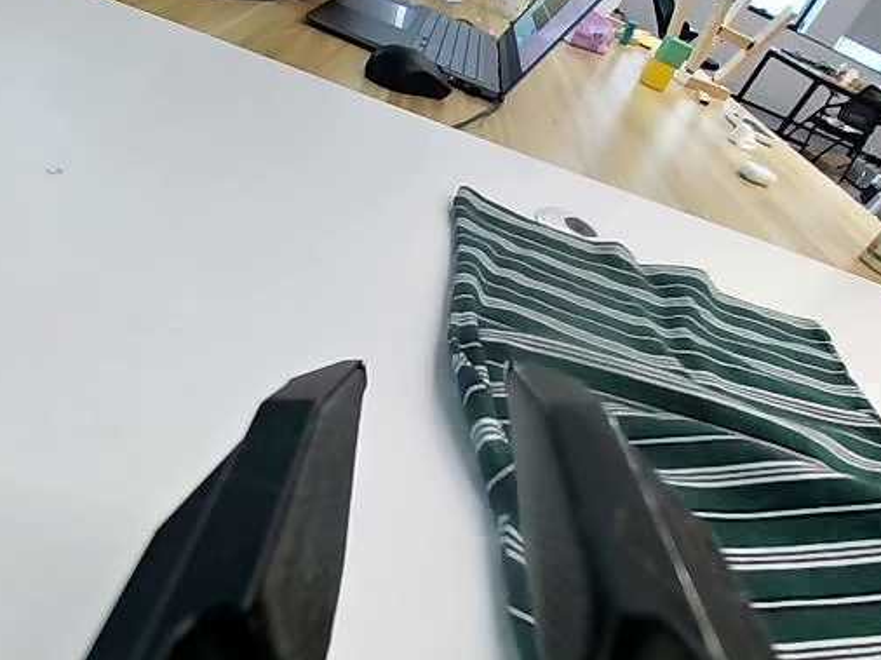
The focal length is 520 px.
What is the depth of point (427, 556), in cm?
18.2
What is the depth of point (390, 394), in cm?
22.8
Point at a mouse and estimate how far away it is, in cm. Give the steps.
Position in the image: (410, 72)
Opposite edges: (368, 61), (447, 81)
Apparent size = sqrt((447 - 368)**2 + (81 - 61)**2) = 81 px
Real size ~ 8.1 cm
Depth = focal length * real size / apparent size = 520 * 8.1 / 81 = 52.0 cm
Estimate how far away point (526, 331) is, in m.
0.286
